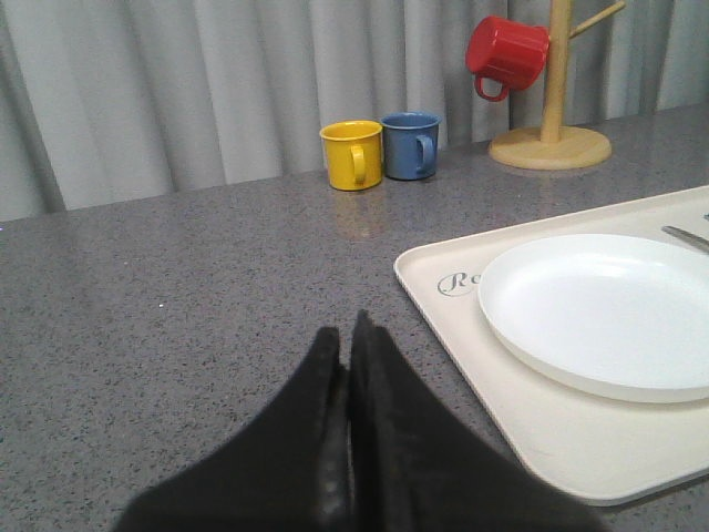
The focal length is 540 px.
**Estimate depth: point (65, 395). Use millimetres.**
373 millimetres

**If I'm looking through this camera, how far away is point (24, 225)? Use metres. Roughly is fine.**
0.66 metres

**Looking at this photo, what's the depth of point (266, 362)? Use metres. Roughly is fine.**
0.38 metres

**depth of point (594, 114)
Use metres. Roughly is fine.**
0.83 metres

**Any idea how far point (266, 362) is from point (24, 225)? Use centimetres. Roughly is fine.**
45 centimetres

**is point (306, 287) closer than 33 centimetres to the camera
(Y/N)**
N

